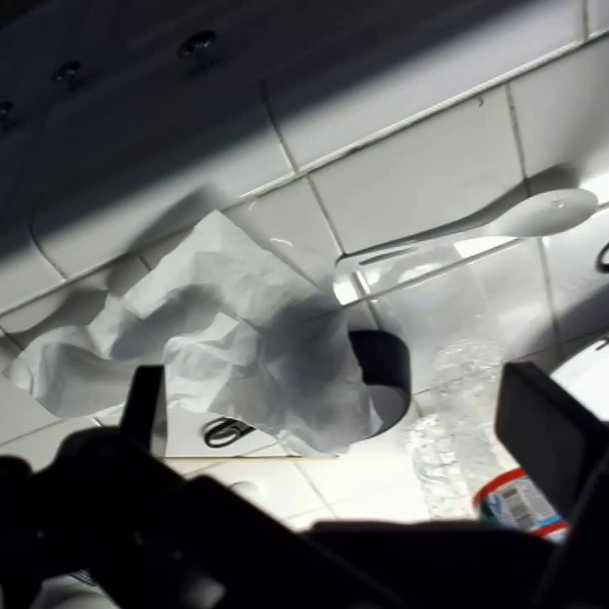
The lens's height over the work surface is 31.1 cm.
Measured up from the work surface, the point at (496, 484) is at 10.4 cm.
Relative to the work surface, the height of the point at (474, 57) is 0.0 cm.
